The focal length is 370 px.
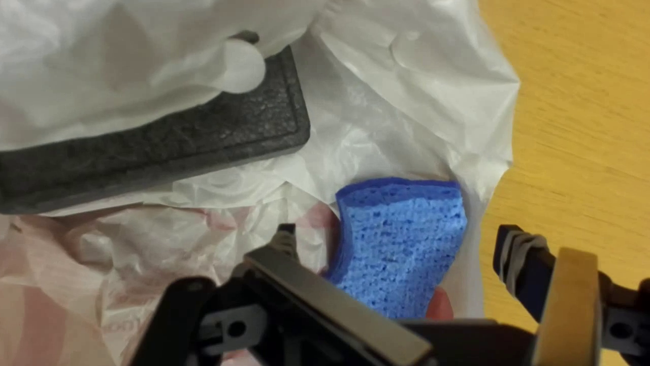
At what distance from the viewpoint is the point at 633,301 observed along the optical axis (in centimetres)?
11.2

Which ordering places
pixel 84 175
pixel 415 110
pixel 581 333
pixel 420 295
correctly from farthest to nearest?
pixel 420 295 → pixel 415 110 → pixel 84 175 → pixel 581 333

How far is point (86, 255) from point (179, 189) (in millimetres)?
62

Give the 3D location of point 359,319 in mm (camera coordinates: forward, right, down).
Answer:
(86, 8, 31)

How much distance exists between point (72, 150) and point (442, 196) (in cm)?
17.3

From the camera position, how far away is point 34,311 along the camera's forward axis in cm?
20.3

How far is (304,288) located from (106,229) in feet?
0.492

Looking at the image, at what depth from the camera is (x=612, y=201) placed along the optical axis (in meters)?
0.254

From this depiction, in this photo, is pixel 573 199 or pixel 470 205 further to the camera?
pixel 573 199

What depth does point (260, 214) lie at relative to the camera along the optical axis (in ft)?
0.697

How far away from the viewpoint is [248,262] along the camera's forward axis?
0.389 feet

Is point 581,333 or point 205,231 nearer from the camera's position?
point 581,333

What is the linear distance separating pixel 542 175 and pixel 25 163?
272mm

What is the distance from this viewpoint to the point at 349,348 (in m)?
0.078

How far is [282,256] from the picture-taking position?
0.120m

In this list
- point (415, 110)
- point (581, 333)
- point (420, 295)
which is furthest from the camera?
point (420, 295)

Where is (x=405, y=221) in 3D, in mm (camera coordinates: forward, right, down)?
(203, 43, 20)

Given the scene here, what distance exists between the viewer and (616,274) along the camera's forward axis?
0.280 metres

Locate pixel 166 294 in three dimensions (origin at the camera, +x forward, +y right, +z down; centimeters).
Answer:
(10.2, -4.4, 3.0)

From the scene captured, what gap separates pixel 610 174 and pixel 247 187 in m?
0.235

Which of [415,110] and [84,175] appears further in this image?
[415,110]

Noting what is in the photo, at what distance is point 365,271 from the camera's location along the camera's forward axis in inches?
8.18

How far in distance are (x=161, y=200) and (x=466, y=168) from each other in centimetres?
16.3
